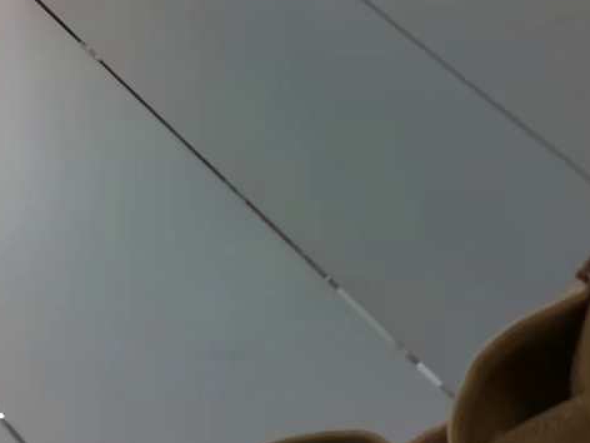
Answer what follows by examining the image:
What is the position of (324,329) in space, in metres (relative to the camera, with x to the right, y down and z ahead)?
(0.035, 0.128, 0.893)

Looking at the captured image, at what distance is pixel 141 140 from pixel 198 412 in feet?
1.212

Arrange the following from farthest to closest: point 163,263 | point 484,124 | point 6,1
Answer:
point 6,1 → point 163,263 → point 484,124

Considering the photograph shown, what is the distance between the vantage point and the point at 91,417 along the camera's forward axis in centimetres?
78.2

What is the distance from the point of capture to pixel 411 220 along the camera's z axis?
752mm

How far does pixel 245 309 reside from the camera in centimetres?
88.6

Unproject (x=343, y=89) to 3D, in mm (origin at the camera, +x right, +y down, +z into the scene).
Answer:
(46, -127, 731)

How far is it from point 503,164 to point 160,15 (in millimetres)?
460

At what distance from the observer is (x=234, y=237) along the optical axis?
0.936 m

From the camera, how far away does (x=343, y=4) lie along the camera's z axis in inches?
26.67

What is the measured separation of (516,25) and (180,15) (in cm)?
42.8

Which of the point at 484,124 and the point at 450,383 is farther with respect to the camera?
the point at 450,383

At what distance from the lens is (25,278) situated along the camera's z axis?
84.8cm

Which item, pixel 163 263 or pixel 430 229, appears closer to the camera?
pixel 430 229

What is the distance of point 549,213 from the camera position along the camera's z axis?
627mm

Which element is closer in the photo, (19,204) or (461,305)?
(461,305)

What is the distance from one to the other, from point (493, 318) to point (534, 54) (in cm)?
27.7

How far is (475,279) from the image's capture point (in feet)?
2.392

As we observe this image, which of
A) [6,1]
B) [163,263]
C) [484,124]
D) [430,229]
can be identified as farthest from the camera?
[6,1]

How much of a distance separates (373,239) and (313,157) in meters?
0.110

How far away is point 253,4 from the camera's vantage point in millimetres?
765

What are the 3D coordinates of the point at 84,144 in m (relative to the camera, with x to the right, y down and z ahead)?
(-0.269, -0.098, 0.963)
